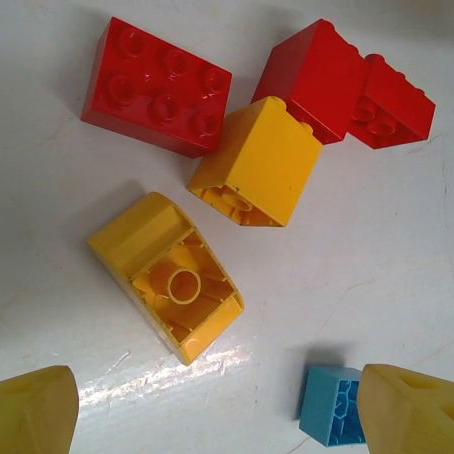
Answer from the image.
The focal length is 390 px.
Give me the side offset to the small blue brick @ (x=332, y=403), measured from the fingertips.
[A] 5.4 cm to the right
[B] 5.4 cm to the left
A
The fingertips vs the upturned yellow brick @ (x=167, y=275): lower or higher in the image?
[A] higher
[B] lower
B
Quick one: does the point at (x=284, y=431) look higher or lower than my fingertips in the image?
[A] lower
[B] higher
A
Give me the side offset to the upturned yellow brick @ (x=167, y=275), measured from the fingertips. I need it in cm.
1.7 cm to the left.
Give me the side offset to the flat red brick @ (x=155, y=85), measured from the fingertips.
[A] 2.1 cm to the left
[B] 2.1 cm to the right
A
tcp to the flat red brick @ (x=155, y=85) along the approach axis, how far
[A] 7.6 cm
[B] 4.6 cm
A
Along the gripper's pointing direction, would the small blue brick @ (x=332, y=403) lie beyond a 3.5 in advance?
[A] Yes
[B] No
B
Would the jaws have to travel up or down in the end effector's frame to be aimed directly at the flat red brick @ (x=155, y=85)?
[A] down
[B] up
B
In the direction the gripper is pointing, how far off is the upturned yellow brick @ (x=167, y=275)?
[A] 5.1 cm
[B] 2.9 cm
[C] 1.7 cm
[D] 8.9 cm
A
